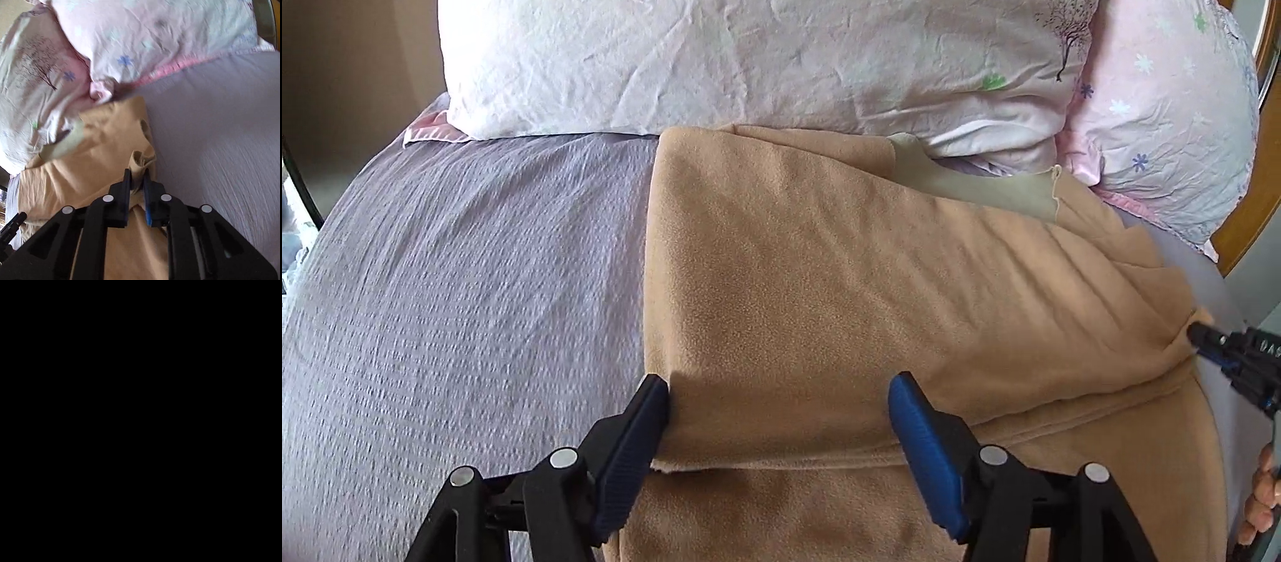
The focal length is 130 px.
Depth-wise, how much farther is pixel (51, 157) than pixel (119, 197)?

Approximately 7.1 inches

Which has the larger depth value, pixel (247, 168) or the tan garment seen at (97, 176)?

The tan garment seen at (97, 176)

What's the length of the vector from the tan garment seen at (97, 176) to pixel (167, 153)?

Approximately 3.6 inches

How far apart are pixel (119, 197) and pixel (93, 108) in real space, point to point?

Approximately 7.9 inches

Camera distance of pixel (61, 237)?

Approximately 1.6 inches

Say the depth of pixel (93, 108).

Approximately 9.4 inches

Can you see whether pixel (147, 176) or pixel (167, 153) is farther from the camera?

Pixel (167, 153)

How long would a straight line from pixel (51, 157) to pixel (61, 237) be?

Approximately 10.9 inches

